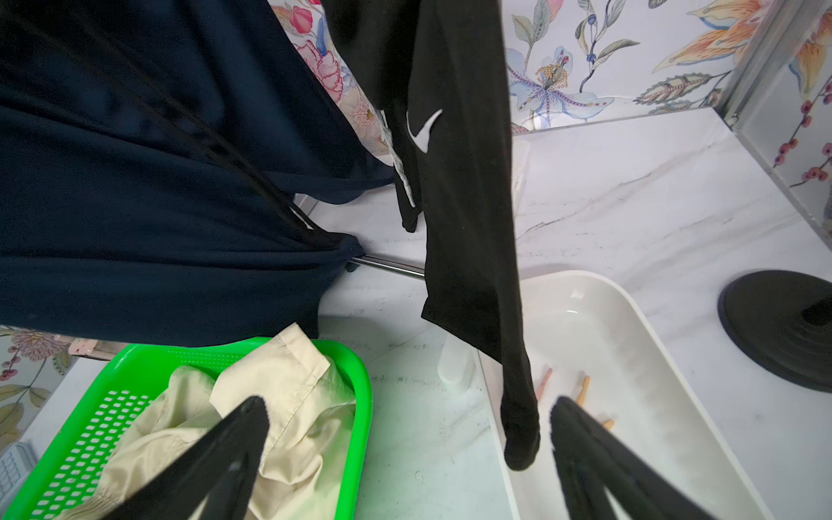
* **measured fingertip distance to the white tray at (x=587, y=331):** 32.3 centimetres.
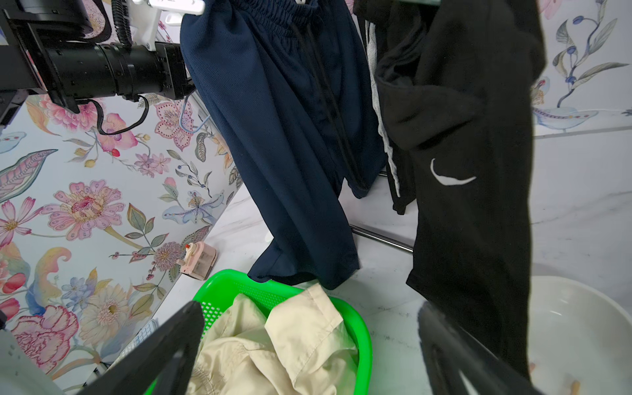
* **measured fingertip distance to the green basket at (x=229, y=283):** 44.2 centimetres.
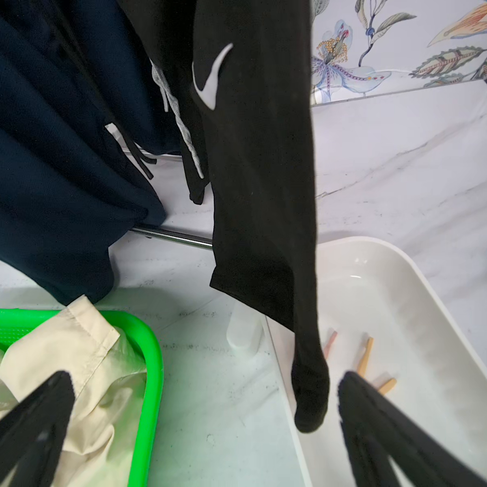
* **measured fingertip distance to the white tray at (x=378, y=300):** 30.9 centimetres.
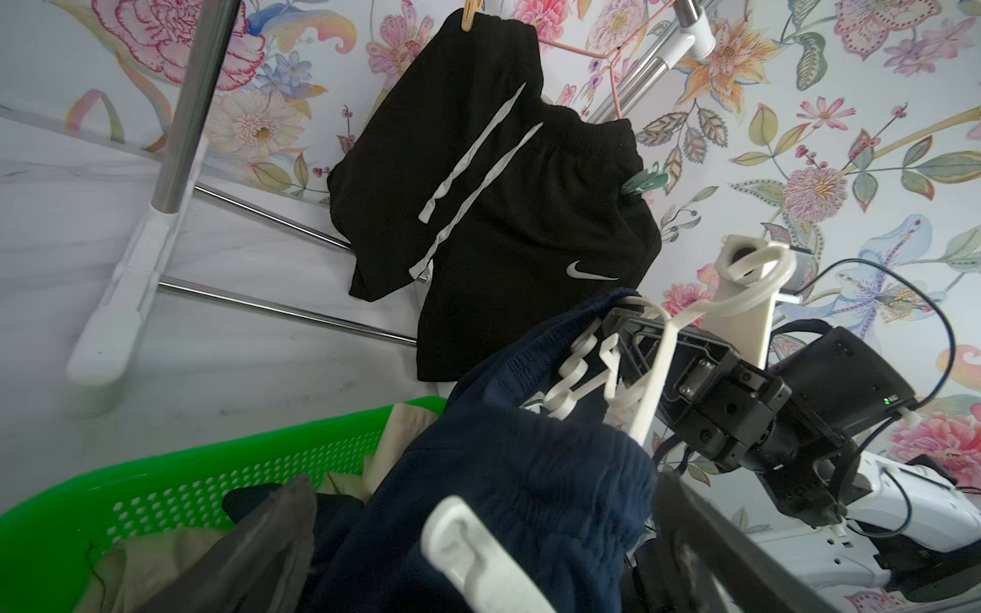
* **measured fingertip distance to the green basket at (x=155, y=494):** 24.8 centimetres.
